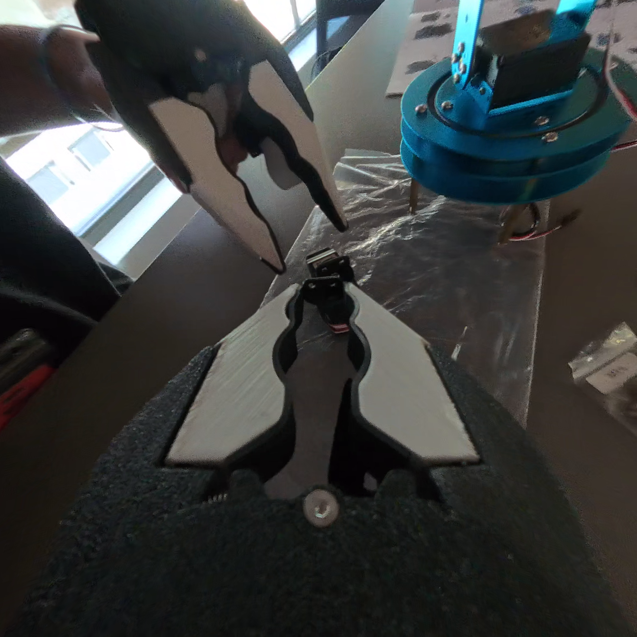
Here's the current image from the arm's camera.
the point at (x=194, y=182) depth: 15.4 centimetres
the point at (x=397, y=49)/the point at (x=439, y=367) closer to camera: the point at (x=439, y=367)
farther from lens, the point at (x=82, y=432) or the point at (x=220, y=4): the point at (x=82, y=432)
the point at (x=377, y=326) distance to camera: 10.3 centimetres
